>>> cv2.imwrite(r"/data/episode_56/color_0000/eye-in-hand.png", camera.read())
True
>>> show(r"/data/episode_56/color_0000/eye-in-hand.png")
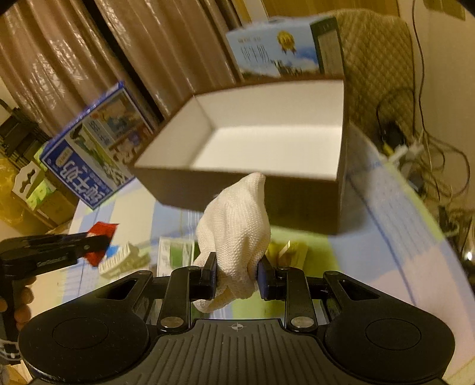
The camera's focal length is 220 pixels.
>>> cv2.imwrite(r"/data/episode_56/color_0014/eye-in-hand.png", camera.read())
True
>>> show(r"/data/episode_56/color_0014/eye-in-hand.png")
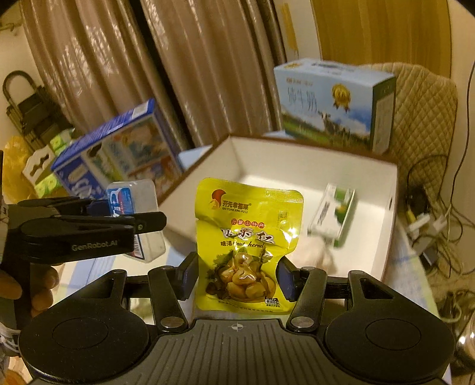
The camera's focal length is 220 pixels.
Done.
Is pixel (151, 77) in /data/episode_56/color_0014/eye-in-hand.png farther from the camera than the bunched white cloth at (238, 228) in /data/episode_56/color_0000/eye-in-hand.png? yes
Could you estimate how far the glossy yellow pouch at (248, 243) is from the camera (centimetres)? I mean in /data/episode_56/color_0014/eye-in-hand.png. ~14.1 centimeters
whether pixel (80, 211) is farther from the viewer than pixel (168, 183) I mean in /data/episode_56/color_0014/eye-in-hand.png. no
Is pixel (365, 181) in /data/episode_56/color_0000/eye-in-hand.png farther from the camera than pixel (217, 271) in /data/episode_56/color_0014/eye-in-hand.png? yes
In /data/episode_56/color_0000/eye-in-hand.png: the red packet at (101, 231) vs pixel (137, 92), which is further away pixel (137, 92)
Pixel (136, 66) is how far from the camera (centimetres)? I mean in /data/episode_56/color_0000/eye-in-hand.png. ~124.3 centimeters
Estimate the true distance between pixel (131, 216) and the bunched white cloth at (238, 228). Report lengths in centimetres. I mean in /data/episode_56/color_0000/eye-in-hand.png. ~41.6 centimeters
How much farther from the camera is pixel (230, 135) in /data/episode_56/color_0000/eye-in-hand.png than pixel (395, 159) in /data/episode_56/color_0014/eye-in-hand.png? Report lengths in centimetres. 23.1 centimeters
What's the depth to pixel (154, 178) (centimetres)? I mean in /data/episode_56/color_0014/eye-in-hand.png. ~48.8 centimeters
